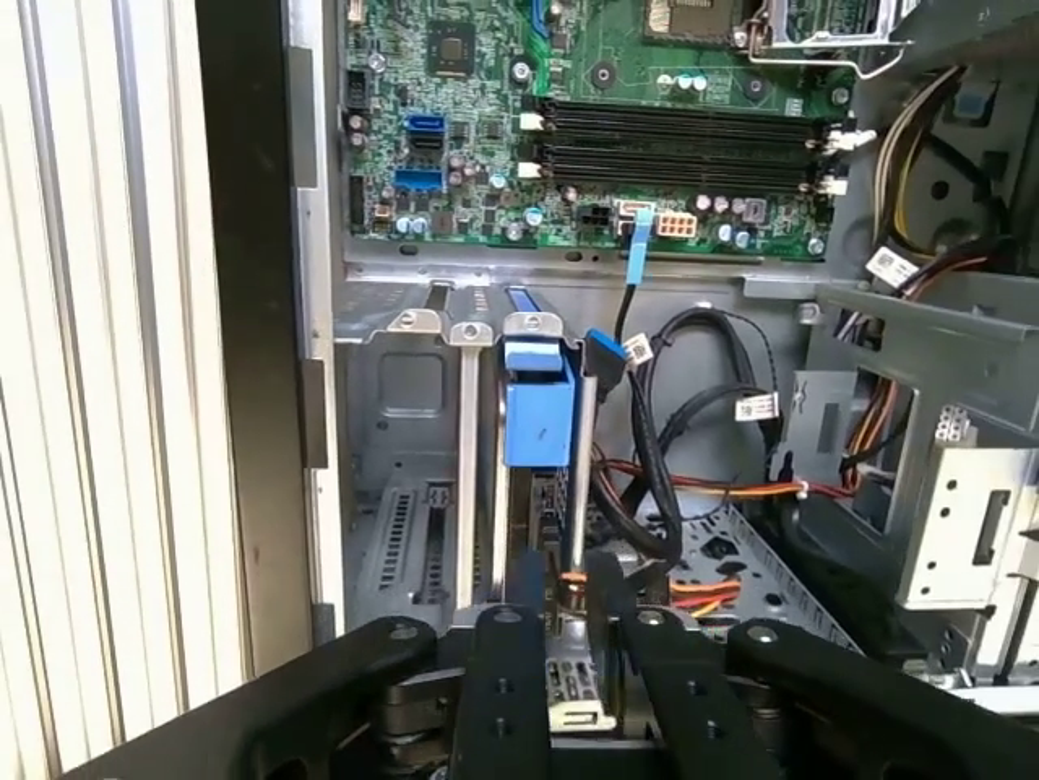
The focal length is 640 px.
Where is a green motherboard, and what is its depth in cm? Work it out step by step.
Location: (507, 122)
Edge pixels: (344, 130), (830, 130)
Apparent span = 830 - 344 = 486 px
Real span ~ 23.4 cm
Distance from the camera = focal length * real span / apparent span = 640 * 23.4 / 486 = 30.8 cm
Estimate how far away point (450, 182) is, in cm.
31.3
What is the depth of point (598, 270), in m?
0.343
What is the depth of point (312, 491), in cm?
18.8
